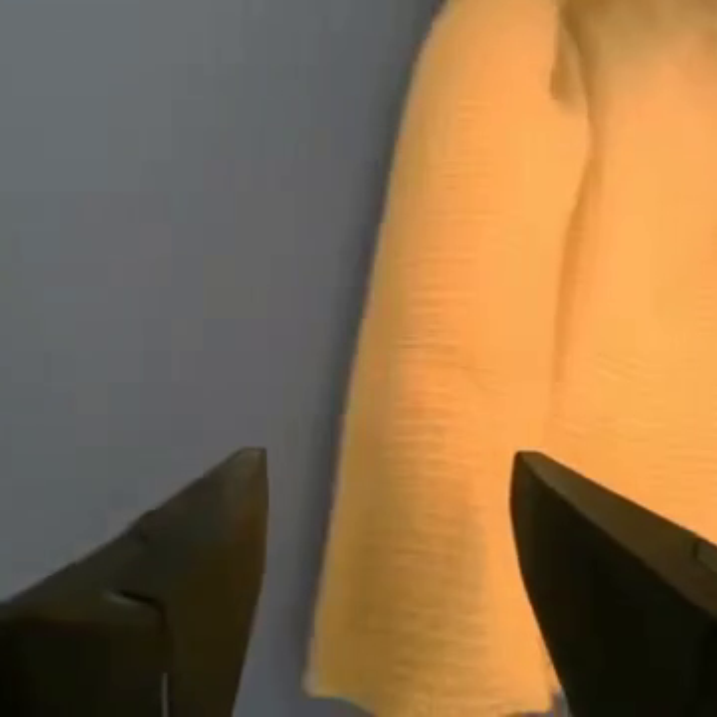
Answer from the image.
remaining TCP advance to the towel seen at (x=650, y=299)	9.4 centimetres
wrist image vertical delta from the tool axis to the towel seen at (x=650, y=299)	up: 0.5 centimetres
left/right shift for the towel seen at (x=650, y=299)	right: 8.6 centimetres
